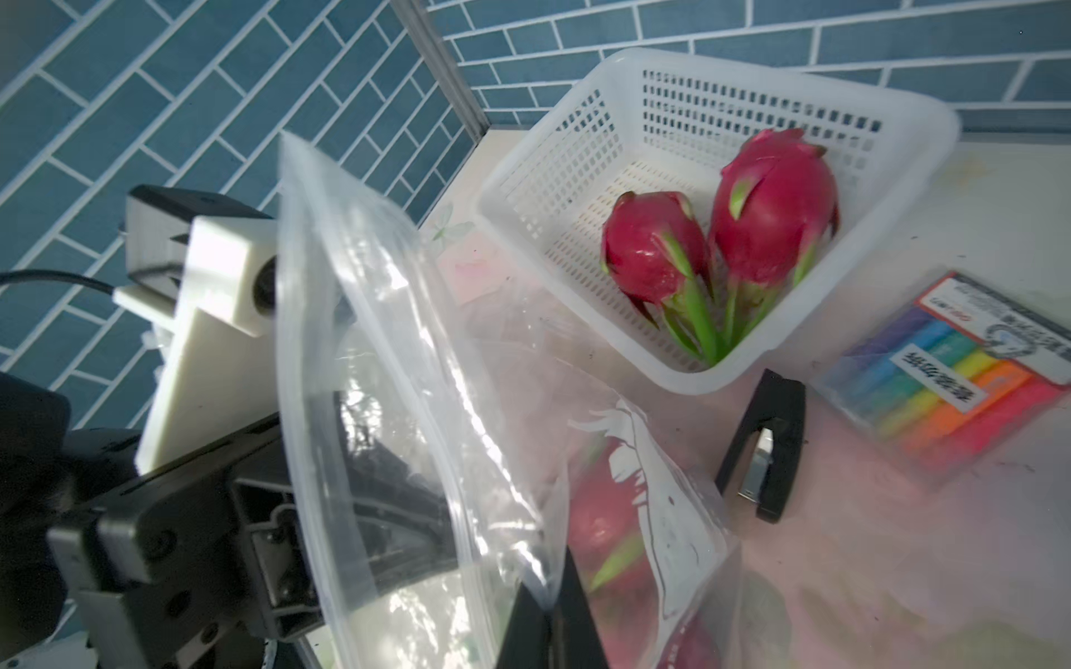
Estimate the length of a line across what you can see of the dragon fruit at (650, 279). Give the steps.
Real size ~ 8.2 cm
Opposite edges: (616, 283), (709, 274)
Apparent size = sqrt((709 - 616)**2 + (283 - 274)**2) = 93 px
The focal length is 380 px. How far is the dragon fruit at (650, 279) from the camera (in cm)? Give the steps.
Distance from the camera = focal length * real size / apparent size = 380 * 8.2 / 93 = 33.5 cm
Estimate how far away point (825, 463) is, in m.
0.285
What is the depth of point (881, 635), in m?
0.235
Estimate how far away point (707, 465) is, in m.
0.318
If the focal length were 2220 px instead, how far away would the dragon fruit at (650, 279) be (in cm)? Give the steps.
Distance from the camera = focal length * real size / apparent size = 2220 * 8.2 / 93 = 195.7 cm
